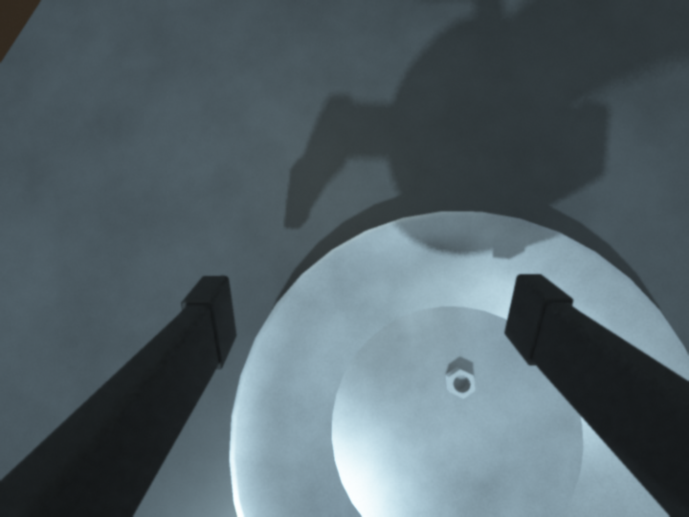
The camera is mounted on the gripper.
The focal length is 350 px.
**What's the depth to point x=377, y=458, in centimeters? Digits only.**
18.3

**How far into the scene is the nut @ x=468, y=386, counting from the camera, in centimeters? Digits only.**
18.1

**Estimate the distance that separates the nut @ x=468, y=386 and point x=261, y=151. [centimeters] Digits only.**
17.7

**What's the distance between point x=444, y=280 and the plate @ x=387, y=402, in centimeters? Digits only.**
7.3

